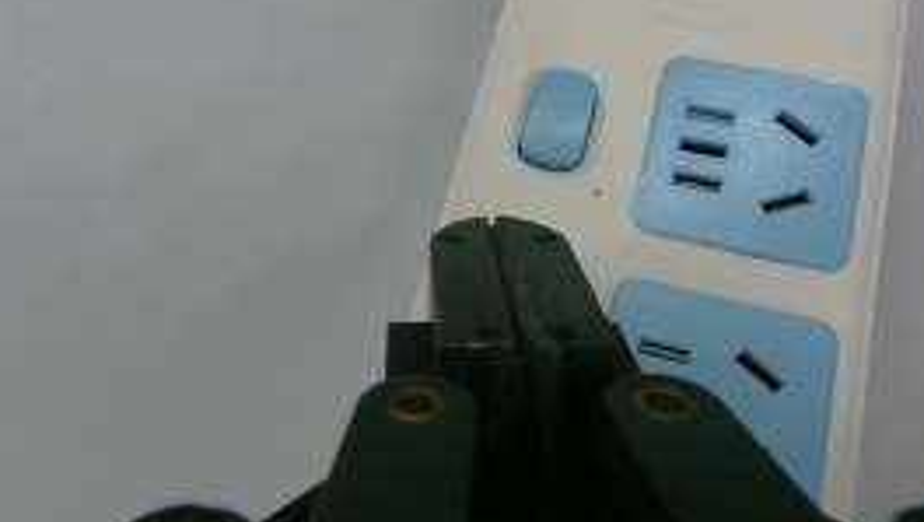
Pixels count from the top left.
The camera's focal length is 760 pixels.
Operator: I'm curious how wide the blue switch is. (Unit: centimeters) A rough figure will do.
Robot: 1 centimetre
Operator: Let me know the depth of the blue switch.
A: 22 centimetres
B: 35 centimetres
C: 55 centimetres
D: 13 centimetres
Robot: D
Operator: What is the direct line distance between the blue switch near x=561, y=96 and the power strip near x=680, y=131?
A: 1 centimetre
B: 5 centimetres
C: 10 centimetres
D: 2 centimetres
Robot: D
